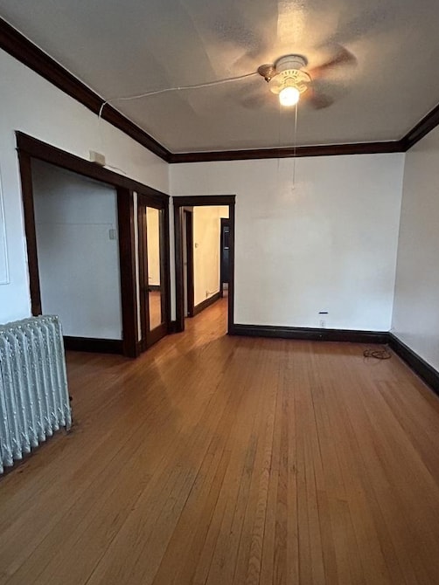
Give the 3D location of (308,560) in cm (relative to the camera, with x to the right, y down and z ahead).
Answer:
(38, 115, 136)

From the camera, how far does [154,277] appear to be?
4755 millimetres

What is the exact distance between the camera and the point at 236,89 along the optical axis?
258 cm

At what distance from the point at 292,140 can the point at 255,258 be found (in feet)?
5.21

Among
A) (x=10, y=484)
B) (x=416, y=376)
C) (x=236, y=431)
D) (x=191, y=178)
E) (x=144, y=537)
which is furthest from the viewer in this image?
(x=191, y=178)

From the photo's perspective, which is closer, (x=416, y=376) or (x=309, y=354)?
(x=416, y=376)

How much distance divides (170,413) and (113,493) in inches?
33.4

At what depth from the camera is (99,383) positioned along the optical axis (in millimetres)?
3153

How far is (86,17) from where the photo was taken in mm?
1822

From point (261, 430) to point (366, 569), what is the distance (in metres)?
1.06

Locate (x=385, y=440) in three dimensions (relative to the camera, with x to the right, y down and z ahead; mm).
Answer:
(1149, 1024, 2177)

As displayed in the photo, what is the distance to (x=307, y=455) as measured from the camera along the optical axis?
80.2 inches

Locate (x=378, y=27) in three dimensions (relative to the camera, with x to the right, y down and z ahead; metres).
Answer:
(0.94, -1.57, 1.83)

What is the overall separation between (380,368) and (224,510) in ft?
8.31

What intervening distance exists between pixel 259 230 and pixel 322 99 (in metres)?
1.93

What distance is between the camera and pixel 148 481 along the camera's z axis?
1854 millimetres

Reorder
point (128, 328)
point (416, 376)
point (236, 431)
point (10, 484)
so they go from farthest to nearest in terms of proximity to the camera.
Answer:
1. point (128, 328)
2. point (416, 376)
3. point (236, 431)
4. point (10, 484)

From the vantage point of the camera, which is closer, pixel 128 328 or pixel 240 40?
pixel 240 40

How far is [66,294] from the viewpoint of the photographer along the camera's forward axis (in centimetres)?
399

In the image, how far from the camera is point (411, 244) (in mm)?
3554

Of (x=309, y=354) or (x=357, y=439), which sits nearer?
(x=357, y=439)

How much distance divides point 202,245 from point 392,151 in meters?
3.54

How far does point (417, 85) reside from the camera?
251cm
